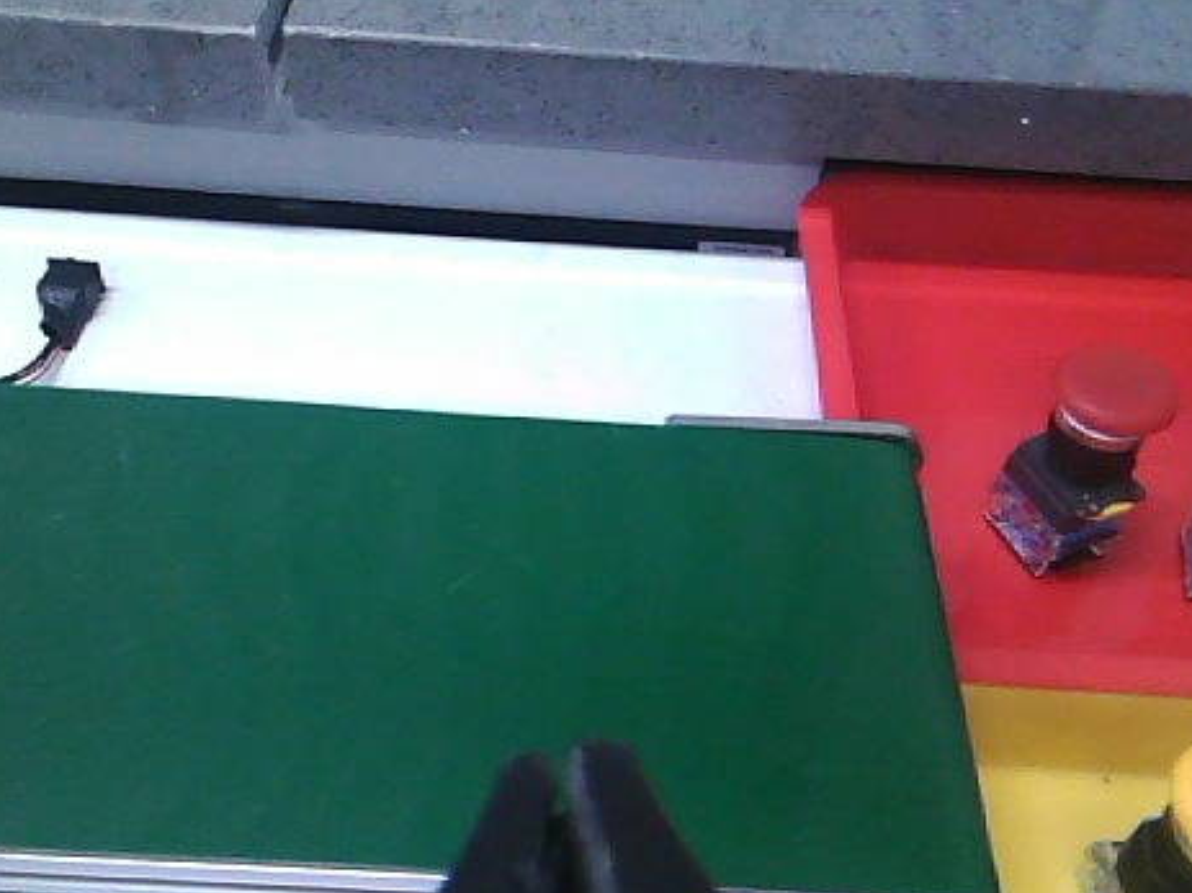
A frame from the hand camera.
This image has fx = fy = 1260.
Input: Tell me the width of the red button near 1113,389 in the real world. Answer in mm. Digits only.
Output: 36
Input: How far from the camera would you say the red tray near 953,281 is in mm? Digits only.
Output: 543
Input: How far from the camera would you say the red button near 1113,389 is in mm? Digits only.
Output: 394
